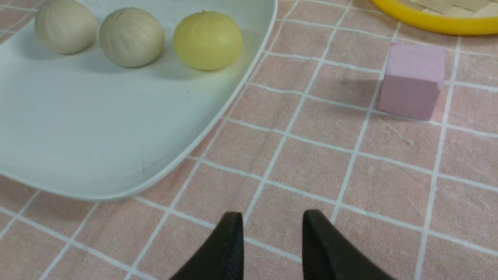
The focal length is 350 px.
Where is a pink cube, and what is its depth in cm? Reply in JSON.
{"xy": [414, 77], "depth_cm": 21.8}
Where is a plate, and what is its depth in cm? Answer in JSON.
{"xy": [104, 123], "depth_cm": 27.0}
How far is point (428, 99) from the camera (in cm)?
22.6
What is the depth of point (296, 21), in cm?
32.6
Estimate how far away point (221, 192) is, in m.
0.226
